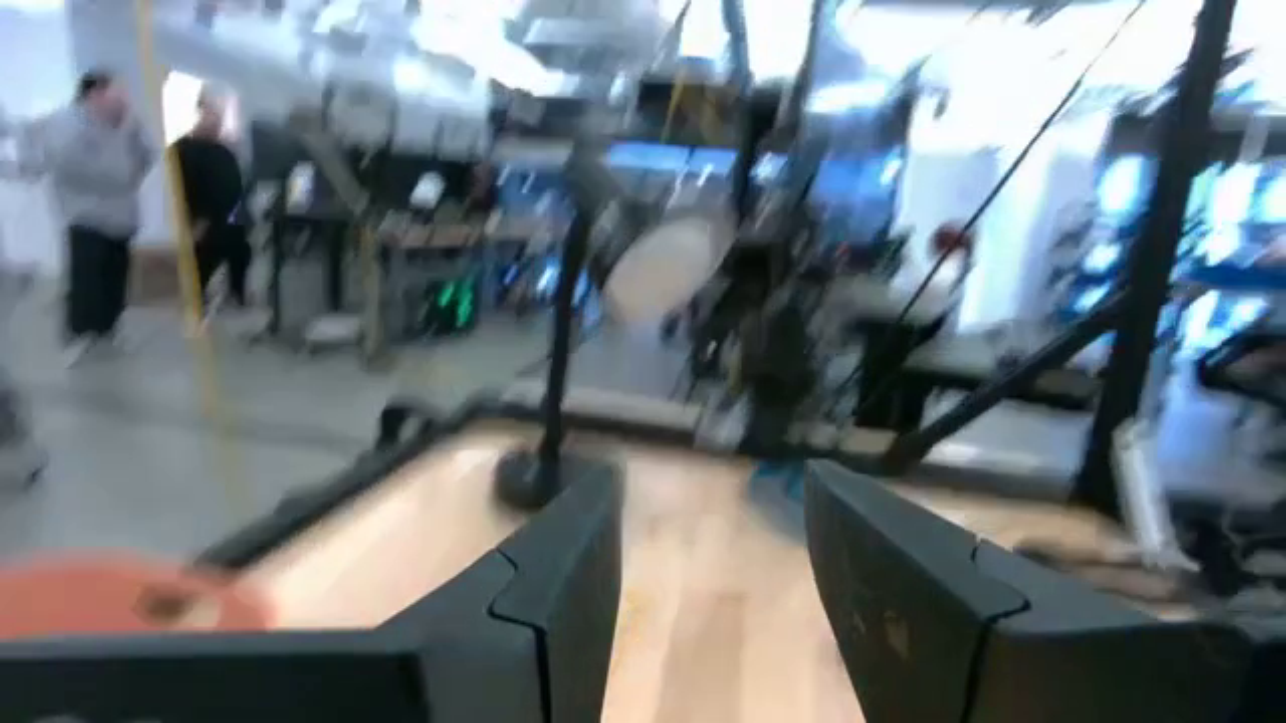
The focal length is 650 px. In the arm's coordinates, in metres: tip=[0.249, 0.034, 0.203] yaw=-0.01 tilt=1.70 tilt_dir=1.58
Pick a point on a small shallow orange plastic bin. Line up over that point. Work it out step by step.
Small shallow orange plastic bin: at (87, 593)
Where the gripper would land: below the picture
Offset right in the picture ≈ -0.268 m
Offset up in the picture ≈ 0.176 m
Picture right, in the arm's axes = (cos(yaw), sin(yaw)) = (cos(-0.01), sin(-0.01)) = (1.000, -0.010)
Picture up, in the arm's axes = (-sin(yaw), cos(yaw)) = (0.010, 1.000)
Move = offset right × picture right + offset up × picture up = -0.268 × (1.000, -0.010) + 0.176 × (0.010, 1.000) = (-0.266, 0.179) m
Target = tip + move = (0.249, 0.034) + (-0.266, 0.179) = (-0.017, 0.213) m
Distance to move = √((-0.266)² + 0.179²) = 0.321 m
Lined up before the move (within 0.02 m)? 0.321 ≥ 0.02, so no
